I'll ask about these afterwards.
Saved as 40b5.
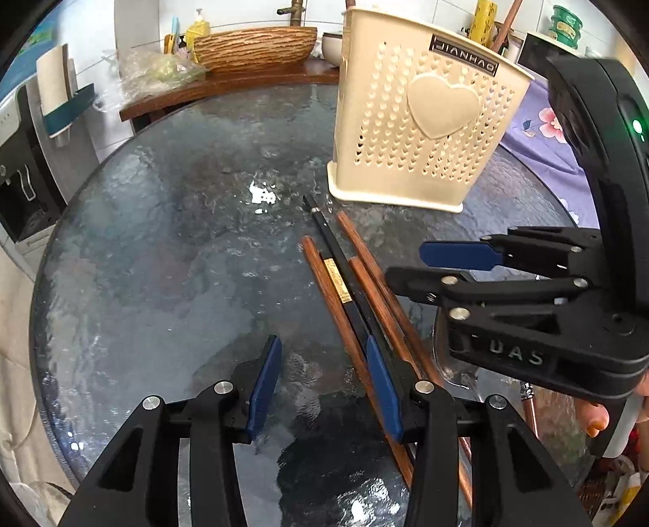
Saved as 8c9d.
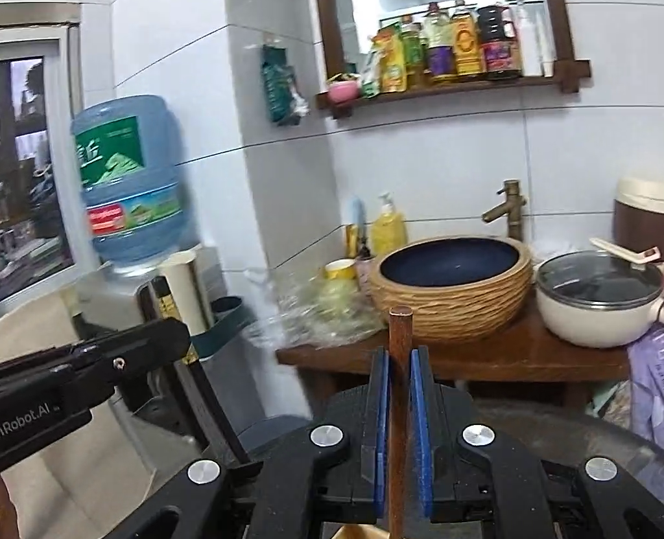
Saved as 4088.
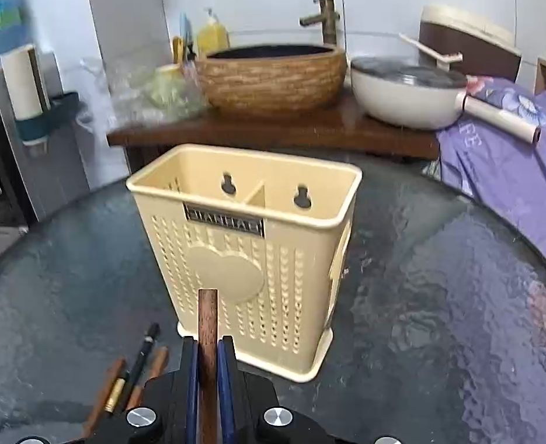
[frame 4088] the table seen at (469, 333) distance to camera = 30.3 centimetres.
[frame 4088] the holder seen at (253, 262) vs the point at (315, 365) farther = The point at (315, 365).
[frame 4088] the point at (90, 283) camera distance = 37.1 centimetres.
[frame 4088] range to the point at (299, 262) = 20.2 centimetres.
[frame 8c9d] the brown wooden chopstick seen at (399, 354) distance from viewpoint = 12.5 centimetres.
